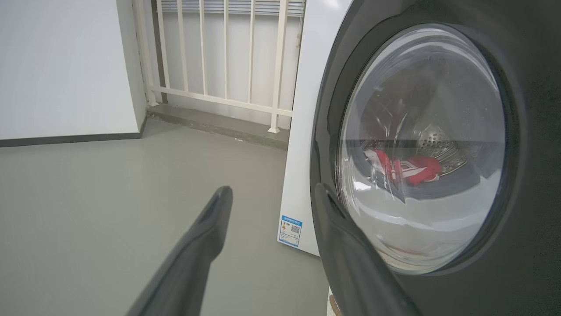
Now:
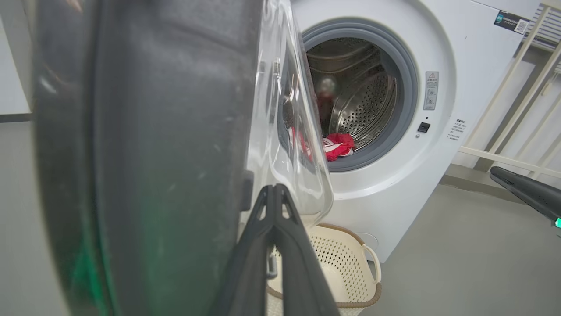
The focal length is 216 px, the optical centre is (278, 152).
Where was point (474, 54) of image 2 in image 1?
out of view
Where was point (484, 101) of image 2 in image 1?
out of view
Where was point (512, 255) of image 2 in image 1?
out of view
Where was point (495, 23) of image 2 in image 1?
out of view
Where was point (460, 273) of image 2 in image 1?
out of view
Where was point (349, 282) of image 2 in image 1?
out of view
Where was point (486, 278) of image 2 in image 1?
out of view
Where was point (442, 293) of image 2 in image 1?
out of view
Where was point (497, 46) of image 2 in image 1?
out of view
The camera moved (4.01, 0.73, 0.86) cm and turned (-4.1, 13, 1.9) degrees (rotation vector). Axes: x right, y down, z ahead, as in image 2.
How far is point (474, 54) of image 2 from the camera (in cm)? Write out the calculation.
Same point in image 1: out of view, so can't triangulate
Estimated depth ~ 36.9 cm
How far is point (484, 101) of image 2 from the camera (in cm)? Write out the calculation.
Same point in image 1: out of view, so can't triangulate
Estimated depth ~ 39.7 cm
